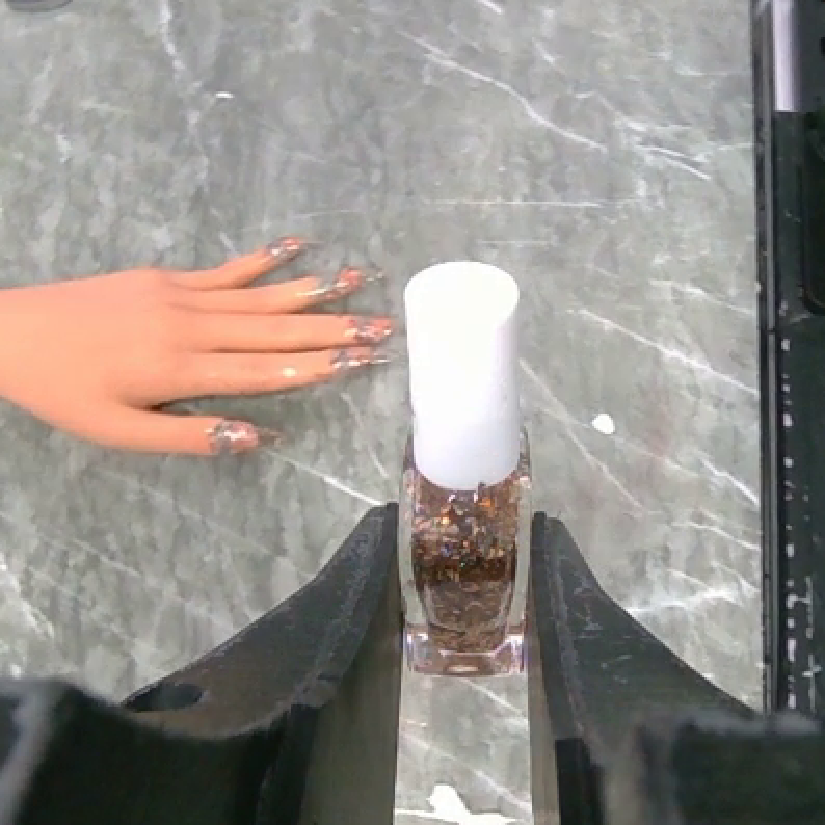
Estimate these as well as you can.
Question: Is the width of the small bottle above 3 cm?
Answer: No

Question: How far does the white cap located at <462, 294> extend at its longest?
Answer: Judging from the image, the white cap located at <462, 294> is about 3.2 cm long.

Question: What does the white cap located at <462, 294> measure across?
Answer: The white cap located at <462, 294> has a width of 1.4 cm.

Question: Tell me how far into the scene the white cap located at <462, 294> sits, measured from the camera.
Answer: The distance between the lens and the white cap located at <462, 294> is 11.9 cm.

